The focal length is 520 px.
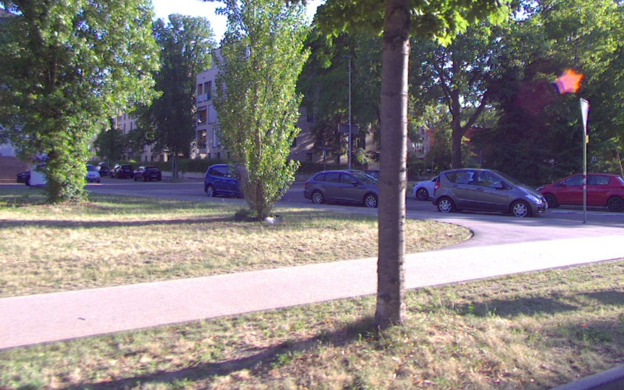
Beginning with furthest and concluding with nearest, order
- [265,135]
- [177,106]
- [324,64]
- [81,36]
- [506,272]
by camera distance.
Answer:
[177,106]
[324,64]
[81,36]
[265,135]
[506,272]

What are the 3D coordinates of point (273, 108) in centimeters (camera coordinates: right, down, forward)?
(-85, -183, 1141)

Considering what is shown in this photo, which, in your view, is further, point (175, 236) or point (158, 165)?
point (158, 165)

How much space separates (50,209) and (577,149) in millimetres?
27296

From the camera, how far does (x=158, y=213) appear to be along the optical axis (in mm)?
13462

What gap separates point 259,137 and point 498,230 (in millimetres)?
5746

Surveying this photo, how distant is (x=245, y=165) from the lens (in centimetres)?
1233

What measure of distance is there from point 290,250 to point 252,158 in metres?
3.48

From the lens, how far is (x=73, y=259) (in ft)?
24.6

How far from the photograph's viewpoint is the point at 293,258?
8.38 metres

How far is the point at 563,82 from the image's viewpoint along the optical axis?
26897 mm

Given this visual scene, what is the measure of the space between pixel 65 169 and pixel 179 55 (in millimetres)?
38079

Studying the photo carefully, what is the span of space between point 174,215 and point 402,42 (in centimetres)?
906

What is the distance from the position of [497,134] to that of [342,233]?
22971 millimetres

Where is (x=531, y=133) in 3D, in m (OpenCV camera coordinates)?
(12.25, -3.30, 29.00)

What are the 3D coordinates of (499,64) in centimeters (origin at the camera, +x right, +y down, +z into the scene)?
(1075, -721, 2960)

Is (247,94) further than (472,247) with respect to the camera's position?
Yes

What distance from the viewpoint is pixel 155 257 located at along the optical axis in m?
7.94

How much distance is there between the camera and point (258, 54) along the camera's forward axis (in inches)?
450

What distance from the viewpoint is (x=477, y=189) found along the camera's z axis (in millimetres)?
18012

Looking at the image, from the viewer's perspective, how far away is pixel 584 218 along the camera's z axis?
1549cm

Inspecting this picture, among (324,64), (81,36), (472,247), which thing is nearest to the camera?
(472,247)

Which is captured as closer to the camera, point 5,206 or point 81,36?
point 5,206
